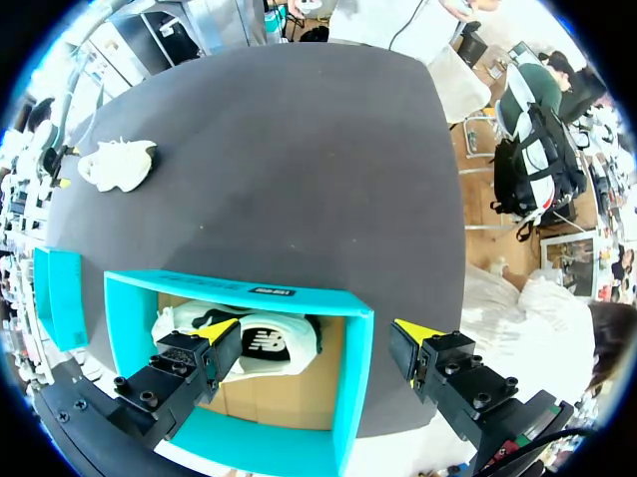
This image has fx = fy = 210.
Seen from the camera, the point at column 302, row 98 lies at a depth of 37.2 centimetres.
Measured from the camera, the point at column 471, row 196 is 114.7 centimetres away.
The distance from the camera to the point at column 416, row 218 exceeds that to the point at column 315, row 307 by 15.4 centimetres.
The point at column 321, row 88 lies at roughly 37.7 centimetres from the camera.
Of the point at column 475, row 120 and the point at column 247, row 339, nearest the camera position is the point at column 247, row 339.
